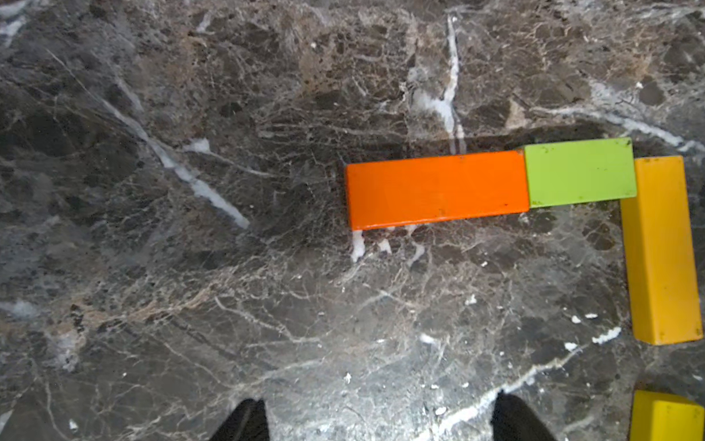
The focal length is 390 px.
Compute the depth of pixel (517,25) in camera coordinates. Measure in m. -> 0.200 m.
Pixel (390,203) and pixel (538,434): which one is nearer to the camera? -> Pixel (538,434).
Compute the depth of pixel (558,134) in camera coordinates. Measure in m. -> 0.202 m.
Could you estimate how far pixel (8,329) is from the camera, in m? -> 0.178 m.
Is the gap between the camera and pixel (4,429) smaller than 0.1 m? -> Nope.
Checking: how far is pixel (4,429) from pixel (538,434), in m? -> 0.214 m.
Estimate depth: pixel (589,100). Measure in m. -> 0.204 m.
how far away is pixel (589,100) from pixel (517,25)
Measure in m. -> 0.056 m.
